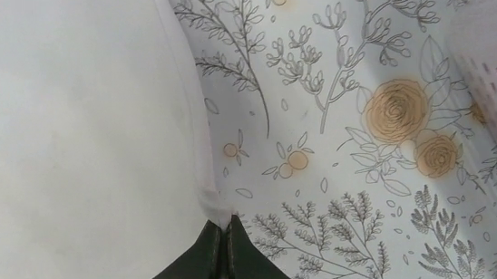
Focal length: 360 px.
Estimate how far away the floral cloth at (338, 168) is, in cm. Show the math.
True size ≈ 17.5 cm
Edge pixels: (219, 184), (495, 147)
Size in pixels = √((495 - 219)² + (184 - 147)²) = 278 px
Depth = focal length · true size / size in pixels = 360 · 17.5 / 278 = 22.7 cm
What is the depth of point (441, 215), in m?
0.236
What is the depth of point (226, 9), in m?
0.193
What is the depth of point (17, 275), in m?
0.237
